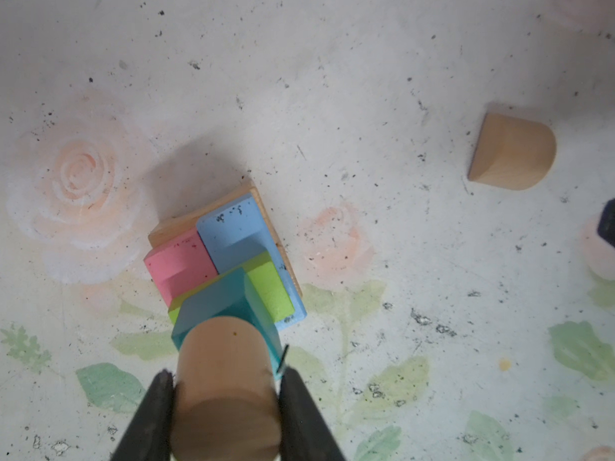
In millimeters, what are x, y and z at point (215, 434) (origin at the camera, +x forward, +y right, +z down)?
(83, -23, 46)

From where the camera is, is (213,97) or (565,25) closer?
(213,97)

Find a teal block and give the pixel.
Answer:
(215,307)

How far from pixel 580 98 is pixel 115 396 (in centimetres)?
31.5

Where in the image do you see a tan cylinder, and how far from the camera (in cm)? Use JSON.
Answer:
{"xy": [227, 395], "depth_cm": 8.1}

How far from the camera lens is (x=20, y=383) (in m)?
0.19

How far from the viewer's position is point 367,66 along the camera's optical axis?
0.19 metres

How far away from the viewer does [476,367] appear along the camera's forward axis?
9.72 inches

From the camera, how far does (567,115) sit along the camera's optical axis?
0.720 feet

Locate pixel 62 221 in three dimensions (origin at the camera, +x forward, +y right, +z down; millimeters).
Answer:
(171, -143, -4)

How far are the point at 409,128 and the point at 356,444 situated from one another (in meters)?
0.19

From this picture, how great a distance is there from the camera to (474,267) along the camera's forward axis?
230mm

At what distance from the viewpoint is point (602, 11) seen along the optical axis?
0.688ft

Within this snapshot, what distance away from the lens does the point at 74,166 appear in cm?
16.6

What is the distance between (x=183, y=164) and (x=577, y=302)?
0.25m

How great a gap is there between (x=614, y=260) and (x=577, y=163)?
0.06 m

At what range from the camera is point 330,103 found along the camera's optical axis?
0.19m

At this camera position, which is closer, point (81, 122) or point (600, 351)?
point (81, 122)

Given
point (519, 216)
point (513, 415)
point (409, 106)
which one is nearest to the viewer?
point (409, 106)
